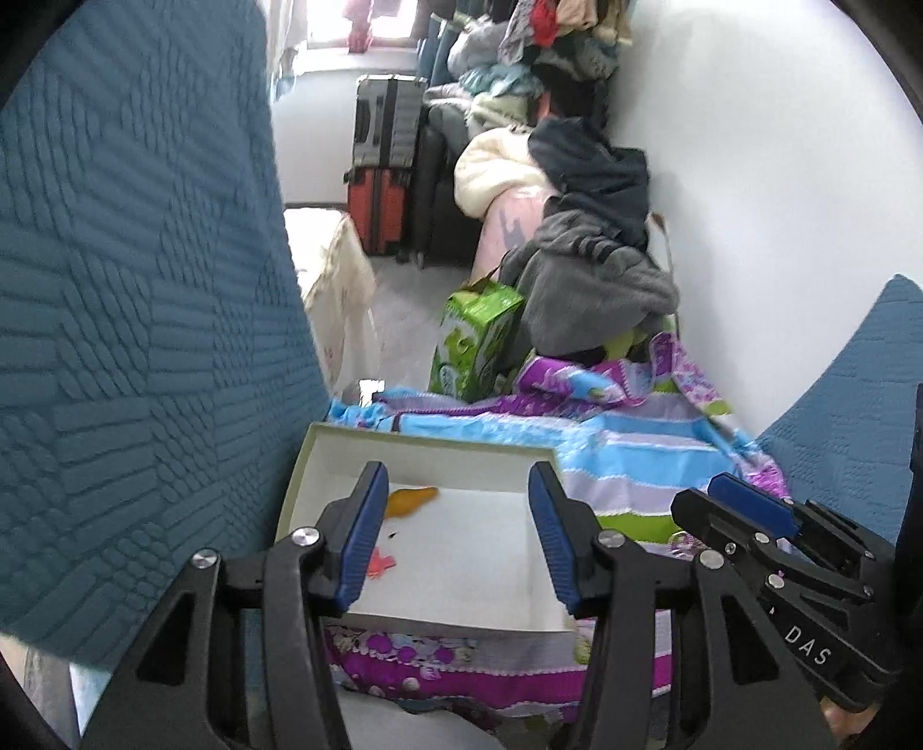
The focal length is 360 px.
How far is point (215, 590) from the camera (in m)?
0.053
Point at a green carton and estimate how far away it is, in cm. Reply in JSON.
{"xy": [482, 313], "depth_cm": 76.7}
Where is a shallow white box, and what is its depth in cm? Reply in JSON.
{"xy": [469, 571], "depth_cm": 33.5}
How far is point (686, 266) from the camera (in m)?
0.787
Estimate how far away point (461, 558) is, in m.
0.345
